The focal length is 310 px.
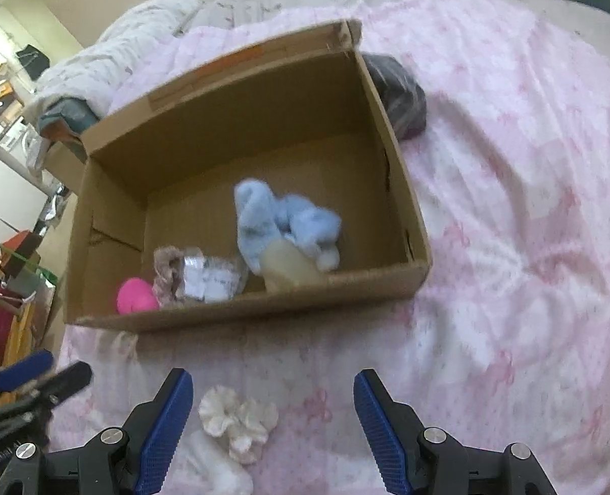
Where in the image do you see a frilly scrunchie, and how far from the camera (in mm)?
(238,424), 174 mm

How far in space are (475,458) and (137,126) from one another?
0.329 metres

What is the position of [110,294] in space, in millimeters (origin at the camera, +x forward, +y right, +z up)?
(265, -193, -41)

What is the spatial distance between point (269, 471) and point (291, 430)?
0.116ft

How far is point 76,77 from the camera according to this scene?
0.456 metres

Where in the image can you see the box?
(405, 189)

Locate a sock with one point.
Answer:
(223, 482)

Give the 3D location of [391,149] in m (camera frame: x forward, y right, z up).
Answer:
(0.184, 0.054, 0.062)

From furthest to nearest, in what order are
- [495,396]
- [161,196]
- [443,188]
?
[161,196] > [443,188] > [495,396]

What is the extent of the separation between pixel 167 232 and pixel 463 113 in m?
0.359

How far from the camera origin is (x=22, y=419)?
3.61 inches

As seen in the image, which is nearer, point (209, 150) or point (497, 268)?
point (497, 268)

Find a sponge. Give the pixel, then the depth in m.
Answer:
(286, 265), 0.202 m

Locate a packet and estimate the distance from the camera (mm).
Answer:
[210,277], 276 mm

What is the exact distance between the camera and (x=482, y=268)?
220 millimetres

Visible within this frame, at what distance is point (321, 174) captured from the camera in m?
0.296

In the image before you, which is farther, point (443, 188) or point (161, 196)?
point (161, 196)

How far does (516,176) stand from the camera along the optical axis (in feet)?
0.780

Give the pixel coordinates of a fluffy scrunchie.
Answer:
(283, 224)

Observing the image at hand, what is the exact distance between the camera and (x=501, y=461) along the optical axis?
2.34 inches

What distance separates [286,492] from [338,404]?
73mm

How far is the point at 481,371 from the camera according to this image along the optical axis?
0.161 m

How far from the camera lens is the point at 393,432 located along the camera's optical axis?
0.072 metres
